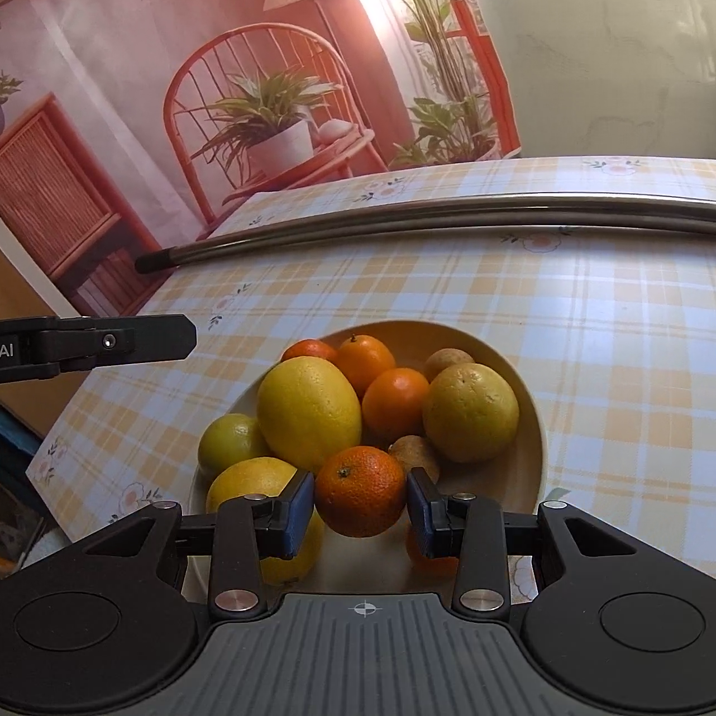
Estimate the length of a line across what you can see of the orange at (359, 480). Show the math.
Actual span ≈ 3.0 cm
Edge pixels: (359, 445), (359, 537)
Apparent span = 537 − 445 = 92 px
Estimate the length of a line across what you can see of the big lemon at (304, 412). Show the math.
Actual span ≈ 5.2 cm
Edge pixels: (265, 439), (349, 383)
Apparent span = √((349 − 265)² + (439 − 383)²) = 101 px
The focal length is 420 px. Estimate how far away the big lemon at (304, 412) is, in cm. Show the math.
Depth = focal length × actual span ÷ apparent span = 420 × 5.2 ÷ 101 = 21.6 cm
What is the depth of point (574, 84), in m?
0.913
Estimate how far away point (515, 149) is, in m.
1.067
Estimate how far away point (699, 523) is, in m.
0.133
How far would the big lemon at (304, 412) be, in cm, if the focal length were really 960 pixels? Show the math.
Depth = focal length × actual span ÷ apparent span = 960 × 5.2 ÷ 101 = 49.4 cm
